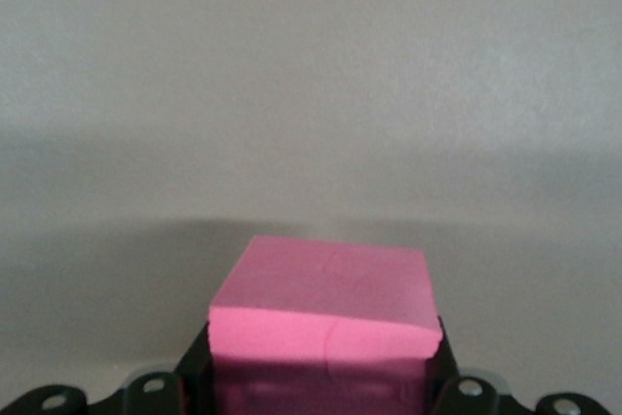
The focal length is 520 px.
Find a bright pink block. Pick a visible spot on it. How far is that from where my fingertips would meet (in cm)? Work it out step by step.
Where the fingertips would meet: pixel (325, 356), depth: about 16.4 cm
Bright pink block: pixel (324, 331), depth: about 13.0 cm
Forward = object depth - fingertip depth = 13.0 - 16.4 = -3.4 cm
Right of the fingertips: about 0.2 cm
Down from the fingertips: about -1.9 cm
Straight-line distance = sqrt(forward^2 + right^2 + down^2) = sqrt((-3.4)^2 + 0.2^2 + (-1.9)^2) = 3.9 cm
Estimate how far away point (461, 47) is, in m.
0.28
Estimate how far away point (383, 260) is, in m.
0.17
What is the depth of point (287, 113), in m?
0.27
